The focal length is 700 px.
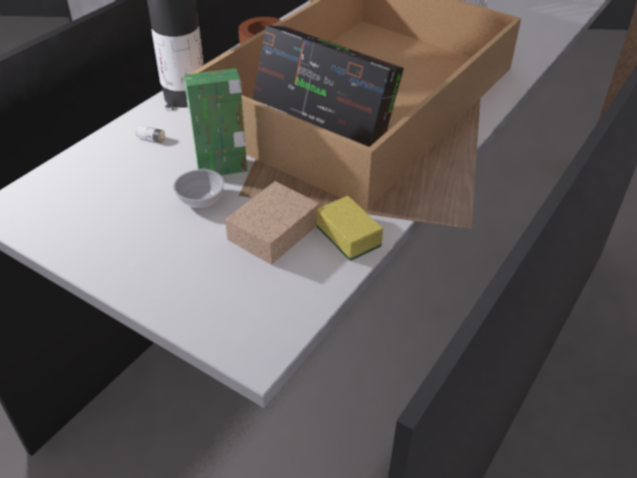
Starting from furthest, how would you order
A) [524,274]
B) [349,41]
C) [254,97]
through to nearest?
1. [349,41]
2. [254,97]
3. [524,274]

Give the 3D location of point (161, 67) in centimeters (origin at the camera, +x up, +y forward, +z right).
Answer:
(33.6, 137.2, -30.8)

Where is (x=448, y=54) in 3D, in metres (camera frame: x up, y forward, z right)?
(0.423, 1.588, 0.299)

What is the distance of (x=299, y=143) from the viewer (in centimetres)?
119.8

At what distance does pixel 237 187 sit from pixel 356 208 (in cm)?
23.3

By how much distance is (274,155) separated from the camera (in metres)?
1.254

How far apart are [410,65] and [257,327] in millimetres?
806

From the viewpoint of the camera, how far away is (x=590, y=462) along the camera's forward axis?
1875 millimetres

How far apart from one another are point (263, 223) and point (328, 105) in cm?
27.2

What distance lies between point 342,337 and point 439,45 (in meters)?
0.977

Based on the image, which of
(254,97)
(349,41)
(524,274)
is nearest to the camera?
(524,274)

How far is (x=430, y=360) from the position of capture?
212.3 centimetres

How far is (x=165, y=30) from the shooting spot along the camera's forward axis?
4.286 feet

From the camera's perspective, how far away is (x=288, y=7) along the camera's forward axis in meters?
2.068

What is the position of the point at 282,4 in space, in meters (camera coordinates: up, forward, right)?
(0.687, 2.038, -0.104)

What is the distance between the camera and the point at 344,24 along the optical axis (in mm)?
1642

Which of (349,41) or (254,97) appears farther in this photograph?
(349,41)

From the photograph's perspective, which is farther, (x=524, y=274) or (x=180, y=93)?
(x=180, y=93)

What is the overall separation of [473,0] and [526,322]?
3.122 feet

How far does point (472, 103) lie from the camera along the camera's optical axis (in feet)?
4.684

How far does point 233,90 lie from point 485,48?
534 millimetres

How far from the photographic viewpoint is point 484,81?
1.434 metres

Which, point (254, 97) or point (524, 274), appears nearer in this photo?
point (524, 274)
